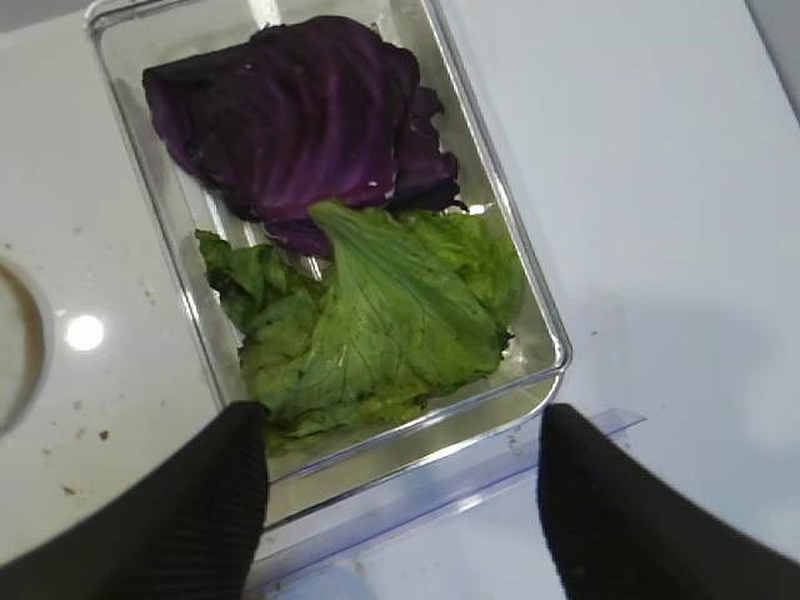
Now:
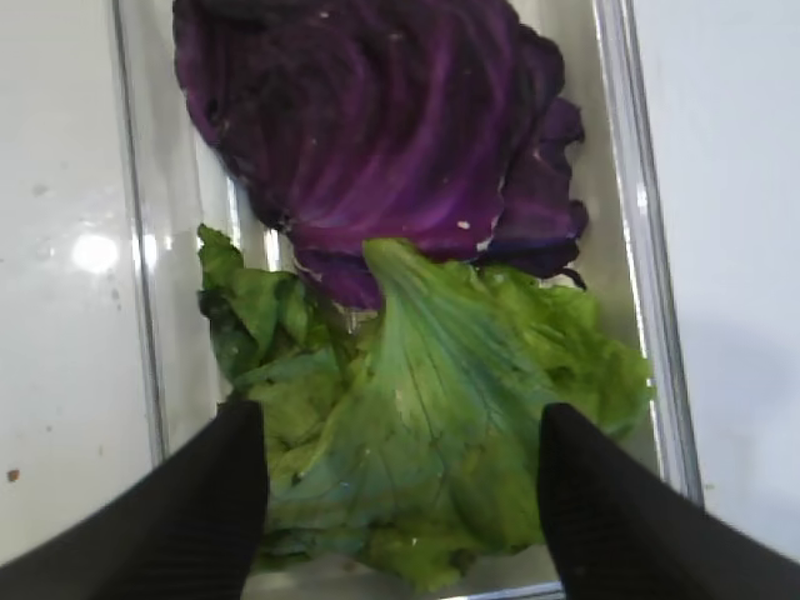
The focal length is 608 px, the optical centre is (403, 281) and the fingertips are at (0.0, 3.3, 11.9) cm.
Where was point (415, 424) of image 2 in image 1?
[372, 323]
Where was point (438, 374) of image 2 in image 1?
[380, 287]
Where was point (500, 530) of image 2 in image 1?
[445, 378]
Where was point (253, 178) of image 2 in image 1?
[225, 186]
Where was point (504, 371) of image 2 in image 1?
[422, 274]
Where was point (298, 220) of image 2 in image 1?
[262, 206]
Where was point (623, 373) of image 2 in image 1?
[501, 256]
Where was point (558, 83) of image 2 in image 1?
[416, 77]
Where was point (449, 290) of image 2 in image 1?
[372, 226]
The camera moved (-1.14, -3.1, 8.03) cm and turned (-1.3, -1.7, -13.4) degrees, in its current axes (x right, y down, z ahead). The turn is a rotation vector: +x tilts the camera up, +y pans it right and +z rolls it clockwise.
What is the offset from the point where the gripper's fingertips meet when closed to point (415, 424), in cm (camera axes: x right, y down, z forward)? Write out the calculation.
Same point in image 1: (372, 323)
Lens distortion: small
Corrected for the turn = (372, 323) rotated by (1.3, 1.7, 13.4) degrees = (383, 303)
Parallax in y = 303 − 424 = -121 px
Pixels from centre = 303 − 281 = 22 px
Depth = (focal length × move down − pixels from centre × move ahead) ÷ parallax = (608 × (-3.1) − 22 × 8.03) ÷ (-121) = (-1884.8 − 176.66) ÷ (-121) = -2061.46 ÷ (-121) = 17.0 cm
Right of the camera = (x − centre x) × depth ÷ focal length = (415 − 403) × 17.0 ÷ 608 = 0.3 cm
Down from the camera = (y − centre y) × depth ÷ focal length = (424 − 281) × 17.0 ÷ 608 = 4.0 cm
Offset = (right, down, depth) − fingertips = (0.3, 4.0, 17.0) − (0.0, 3.3, 11.9) = (0.3, 0.7, 5.1) cm
Would closing now pinch that exact spot? no
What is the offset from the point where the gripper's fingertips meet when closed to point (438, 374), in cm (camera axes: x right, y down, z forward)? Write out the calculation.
Same point in image 1: (380, 287)
Lens distortion: small
Corrected for the turn = (380, 287) rotated by (1.3, 1.7, 13.4) degrees = (399, 270)
Parallax in y = 270 − 374 = -104 px
Pixels from centre = 270 − 281 = -11 px
Depth = (focal length × move down − pixels from centre × move ahead) ÷ parallax = (608 × (-3.1) − (-11) × 8.03) ÷ (-104) = (-1884.8 − (-88.33)) ÷ (-104) = -1796.47 ÷ (-104) = 17.3 cm
Right of the camera = (x − centre x) × depth ÷ focal length = (438 − 403) × 17.3 ÷ 608 = 1.0 cm
Down from the camera = (y − centre y) × depth ÷ focal length = (374 − 281) × 17.3 ÷ 608 = 2.6 cm
Offset = (right, down, depth) − fingertips = (1.0, 2.6, 17.3) − (0.0, 3.3, 11.9) = (1.0, -0.7, 5.4) cm
Would closing now pinch that exact spot? no
